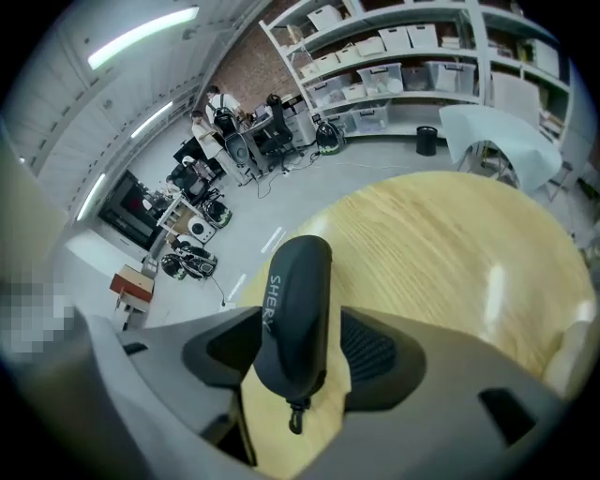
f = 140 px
(1) How much distance lies between the point at (218, 307) and the point at (415, 262), point to point (inches)?
Solution: 59.1
(2) What's the camera depth reading for the point at (415, 262) (inches)?
Solution: 4.9
(3) The point at (262, 206) from the point at (401, 291), distance (inches)?
Solution: 71.4
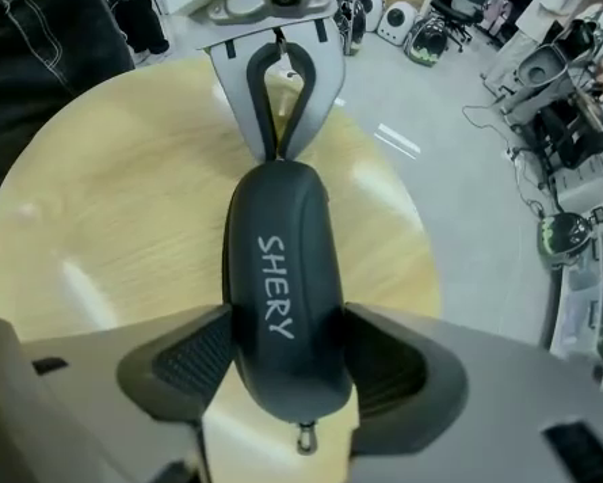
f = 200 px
(4) How much distance lies between the point at (316, 366) and the point at (411, 210), point to point (inches)?
Solution: 6.0
(5) What's the camera depth reading for the point at (415, 82) (inches)?
Solution: 47.8
(6) The point at (415, 82) from the point at (431, 60), distance (inches)?
Solution: 15.2
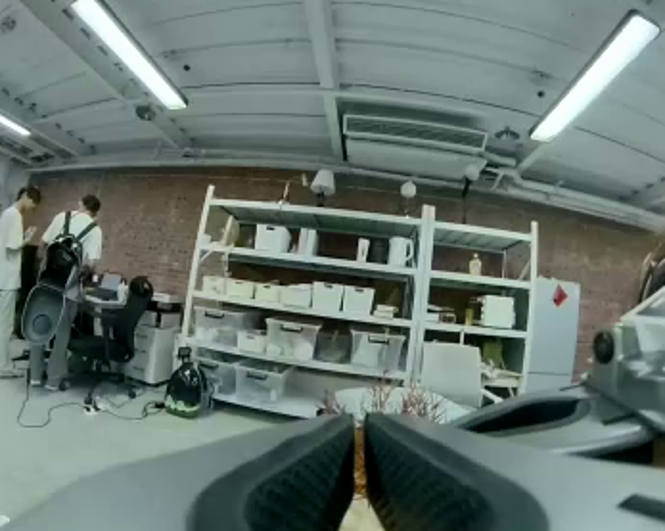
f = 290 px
(7) How much distance lies between the point at (196, 121) and the point at (407, 23), point to point (inches)?
Solution: 94.3
(8) What's the camera depth reading for the point at (340, 175) (inches)?
Solution: 122.2
(9) The point at (340, 175) from the point at (416, 165), distance (inches)?
Solution: 33.0
